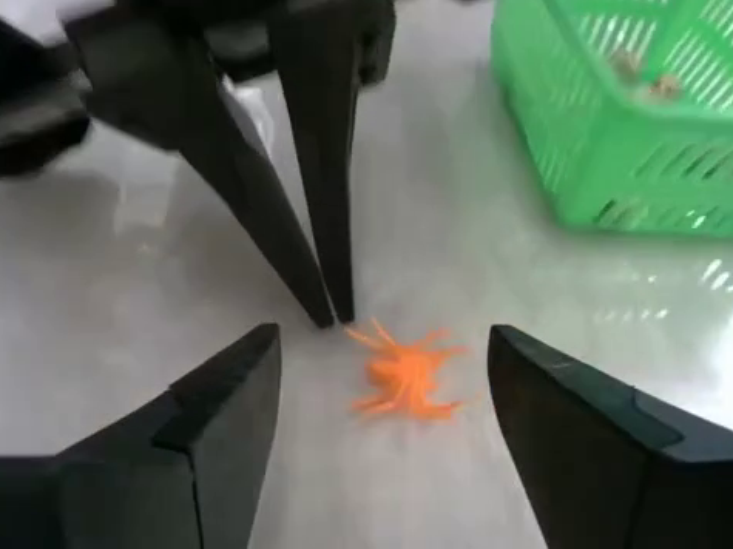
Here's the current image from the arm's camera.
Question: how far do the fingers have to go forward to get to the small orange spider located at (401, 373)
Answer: 2.0 cm

